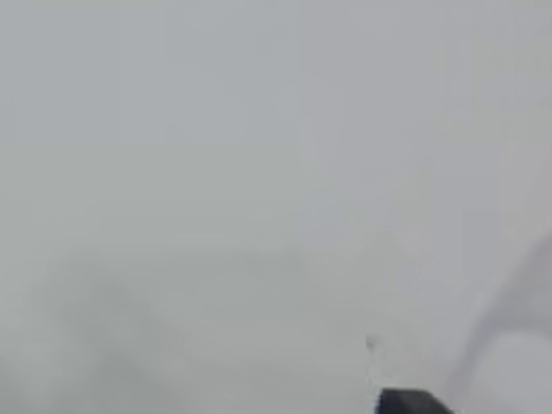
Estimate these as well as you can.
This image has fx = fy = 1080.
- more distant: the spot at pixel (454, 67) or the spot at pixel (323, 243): the spot at pixel (454, 67)
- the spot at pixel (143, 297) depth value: 9 inches
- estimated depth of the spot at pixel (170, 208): 9 inches
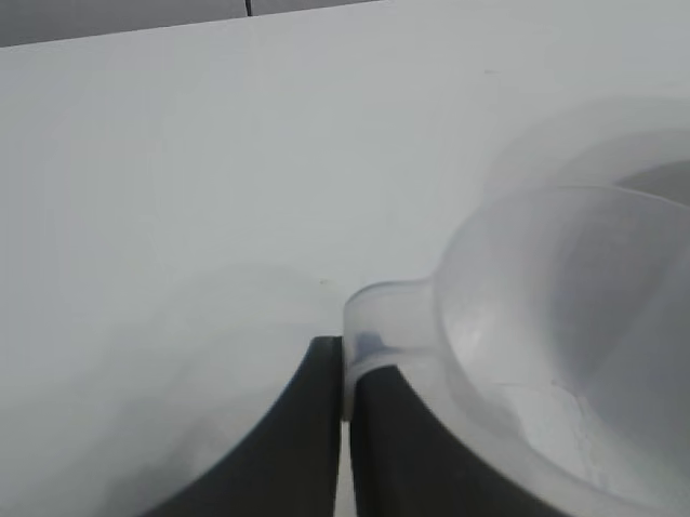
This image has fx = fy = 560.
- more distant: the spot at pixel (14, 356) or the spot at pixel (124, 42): the spot at pixel (124, 42)
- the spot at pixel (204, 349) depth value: 8 inches
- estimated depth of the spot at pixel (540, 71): 13 inches
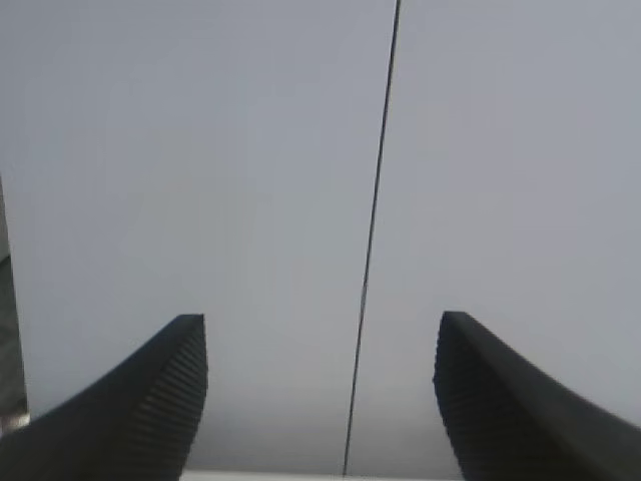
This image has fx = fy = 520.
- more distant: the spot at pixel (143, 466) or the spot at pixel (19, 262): the spot at pixel (19, 262)
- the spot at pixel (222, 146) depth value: 20 inches
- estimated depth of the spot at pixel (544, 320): 23 inches
